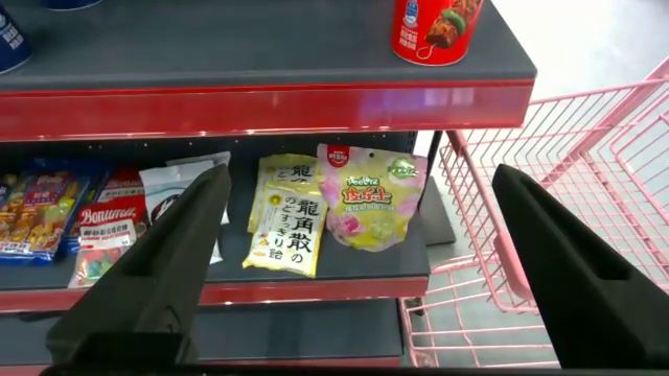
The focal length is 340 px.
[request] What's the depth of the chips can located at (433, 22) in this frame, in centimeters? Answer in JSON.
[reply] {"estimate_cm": 24.9}
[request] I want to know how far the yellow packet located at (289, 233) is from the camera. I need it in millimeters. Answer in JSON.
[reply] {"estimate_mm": 631}
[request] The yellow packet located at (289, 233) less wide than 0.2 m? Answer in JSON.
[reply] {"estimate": true}
